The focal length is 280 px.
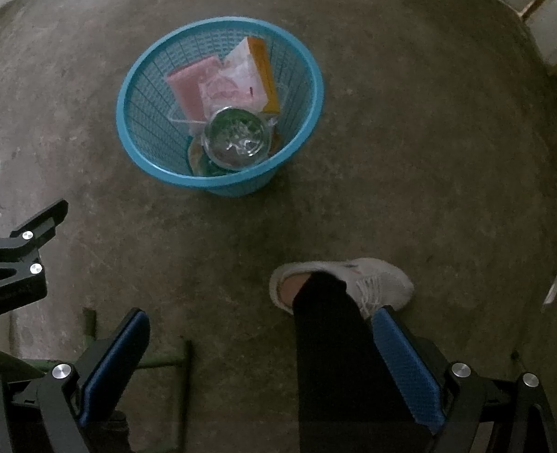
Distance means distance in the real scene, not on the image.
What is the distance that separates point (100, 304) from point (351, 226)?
0.508 meters

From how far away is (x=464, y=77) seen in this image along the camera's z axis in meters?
0.565

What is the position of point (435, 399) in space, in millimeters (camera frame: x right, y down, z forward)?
(48, 50, 64)

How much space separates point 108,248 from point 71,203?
0.486ft

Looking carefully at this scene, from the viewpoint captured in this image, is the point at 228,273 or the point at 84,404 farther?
the point at 228,273

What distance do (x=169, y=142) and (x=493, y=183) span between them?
68.4 centimetres

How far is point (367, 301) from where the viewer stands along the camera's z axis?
41.6 cm

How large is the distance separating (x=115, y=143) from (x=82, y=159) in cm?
9.1

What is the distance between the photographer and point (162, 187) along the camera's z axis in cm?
50.6

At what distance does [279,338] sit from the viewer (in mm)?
479

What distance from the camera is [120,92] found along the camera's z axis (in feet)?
0.986

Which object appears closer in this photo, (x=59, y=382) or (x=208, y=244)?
(x=59, y=382)

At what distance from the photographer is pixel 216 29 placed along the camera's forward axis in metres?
0.331

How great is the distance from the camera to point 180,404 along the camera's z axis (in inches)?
17.52

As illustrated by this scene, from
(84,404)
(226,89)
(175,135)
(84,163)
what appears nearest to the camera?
(84,404)

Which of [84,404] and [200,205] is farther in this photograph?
[200,205]

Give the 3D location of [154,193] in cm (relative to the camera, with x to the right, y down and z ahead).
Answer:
(-23.4, -6.5, 50.4)

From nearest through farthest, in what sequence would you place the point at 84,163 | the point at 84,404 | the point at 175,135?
the point at 84,404 → the point at 175,135 → the point at 84,163

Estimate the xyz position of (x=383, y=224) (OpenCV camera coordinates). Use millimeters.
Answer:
(196, -5, 509)

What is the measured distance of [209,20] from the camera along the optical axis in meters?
0.317

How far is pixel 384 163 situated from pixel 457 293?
0.305 metres

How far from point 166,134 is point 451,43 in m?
0.793

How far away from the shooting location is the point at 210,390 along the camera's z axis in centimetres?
46.2
